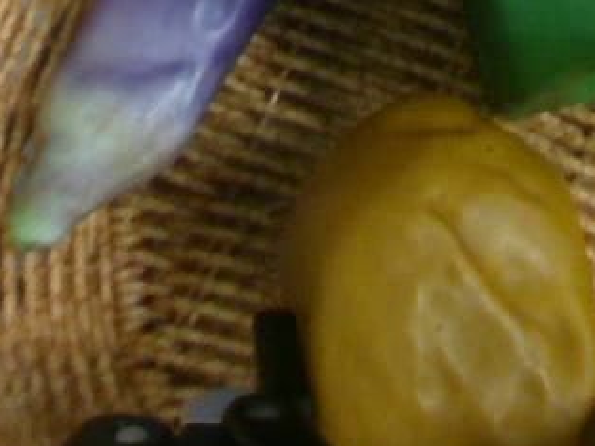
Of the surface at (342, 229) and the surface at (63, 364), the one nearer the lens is the surface at (342, 229).
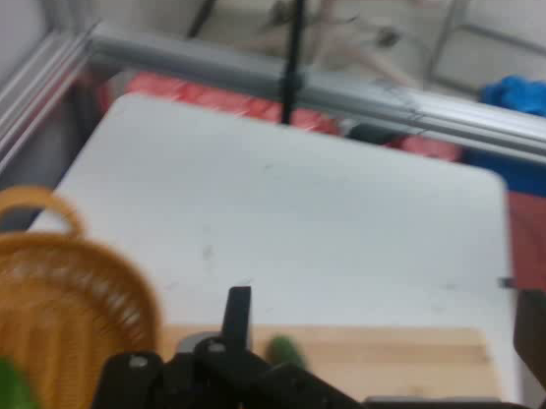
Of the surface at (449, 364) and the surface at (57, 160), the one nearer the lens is the surface at (449, 364).
